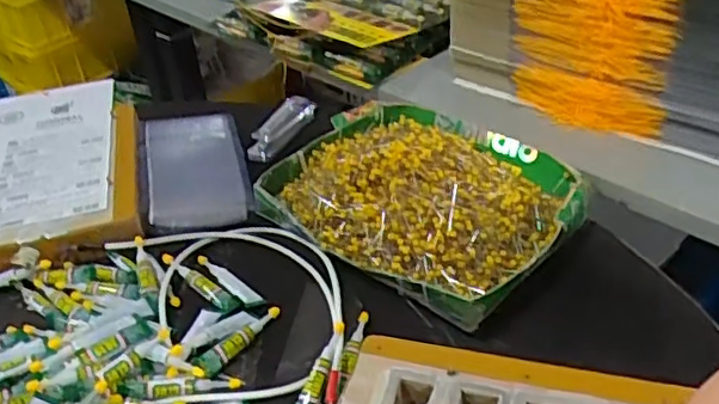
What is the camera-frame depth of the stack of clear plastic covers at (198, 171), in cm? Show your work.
Edges: (197, 115), (197, 228)
Physical span across the view ≈ 11.9 cm
Span in pixels = 228 - 115 = 113 px
Focal length ≈ 710 px
Distance = focal length · physical span / span in pixels = 710 · 11.9 / 113 = 74.8 cm
